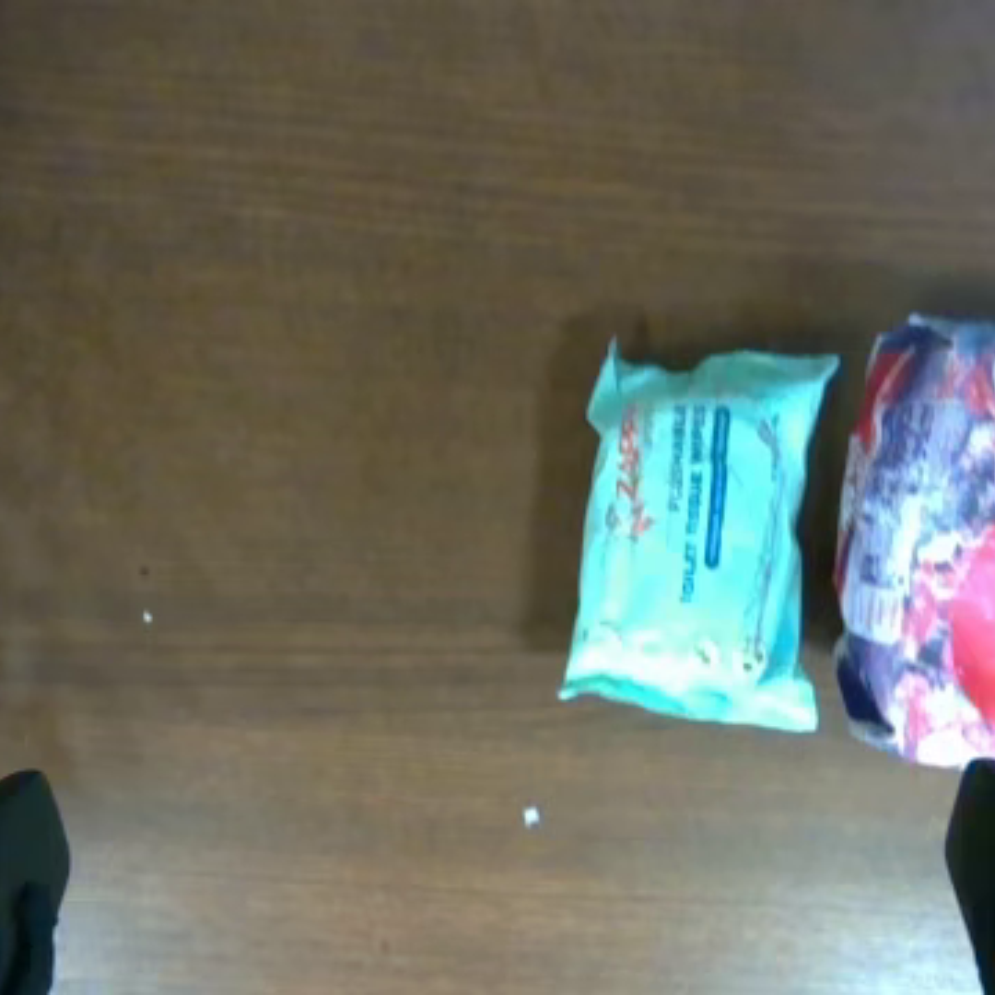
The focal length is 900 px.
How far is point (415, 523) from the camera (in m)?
0.318
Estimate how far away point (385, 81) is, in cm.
31.5
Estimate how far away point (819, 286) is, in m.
0.319
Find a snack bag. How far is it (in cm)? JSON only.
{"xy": [686, 634], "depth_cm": 28.0}
